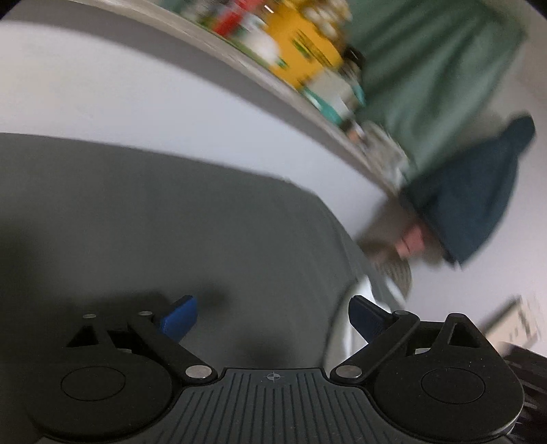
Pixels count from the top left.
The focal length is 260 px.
In this image, which is closer: the spot at pixel x=412, y=281 or the spot at pixel x=314, y=125?
spot at pixel x=314, y=125
In the actual world, the spot at pixel x=440, y=100 is how far from the spot at pixel x=279, y=376, in cm?
147.4
Could you work out the distance between the spot at pixel x=412, y=281 and the spot at pixel x=106, y=240, in cm?
176.3
I'd like to know how much farther the spot at pixel x=440, y=100 is than the spot at pixel x=106, y=240 from where the camera is. Use cm.
87.6
What's the distance to the spot at pixel x=378, y=181 from the camera position, in cm?
108.2
Depth of the spot at pixel x=279, y=376 from the viewer, in cm?
6.1
Say the depth of the spot at pixel x=459, y=226. Use cm.
107.6
